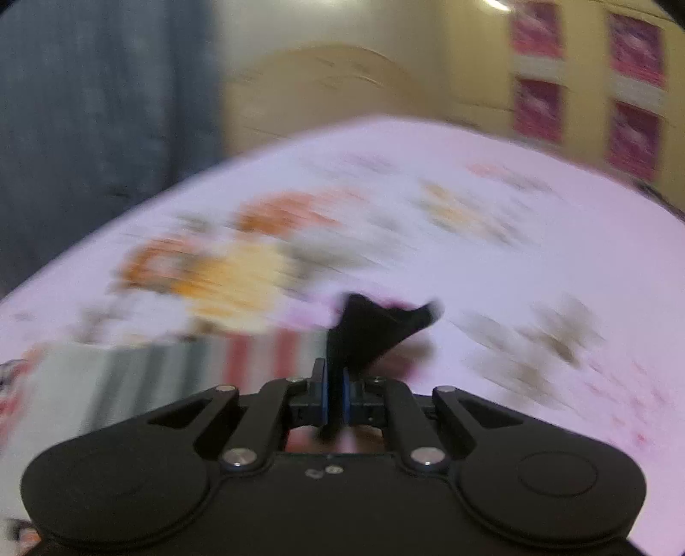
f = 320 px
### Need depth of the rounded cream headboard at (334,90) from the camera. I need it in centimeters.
The depth is 159.8cm.

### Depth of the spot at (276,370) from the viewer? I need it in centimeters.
That's 18.9cm.

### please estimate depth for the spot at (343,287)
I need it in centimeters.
Approximately 24.6cm.

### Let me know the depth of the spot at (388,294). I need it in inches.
9.1in, roughly.

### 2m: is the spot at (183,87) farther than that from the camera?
No

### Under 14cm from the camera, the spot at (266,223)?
No

